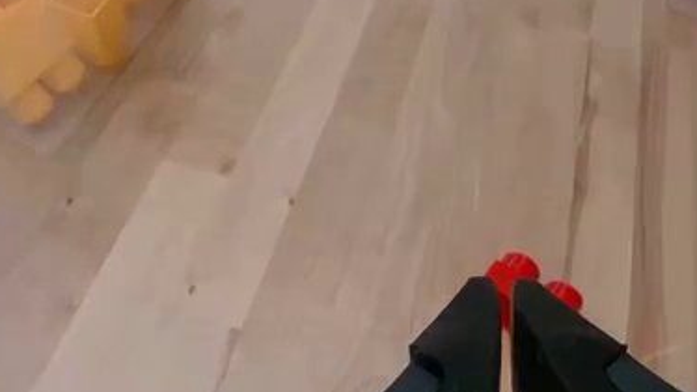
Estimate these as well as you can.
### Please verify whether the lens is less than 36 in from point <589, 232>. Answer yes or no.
yes

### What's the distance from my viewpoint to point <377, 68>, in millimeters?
484

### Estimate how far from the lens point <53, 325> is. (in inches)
14.5

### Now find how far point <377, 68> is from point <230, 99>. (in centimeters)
11.6

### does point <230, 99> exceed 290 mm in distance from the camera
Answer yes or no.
yes

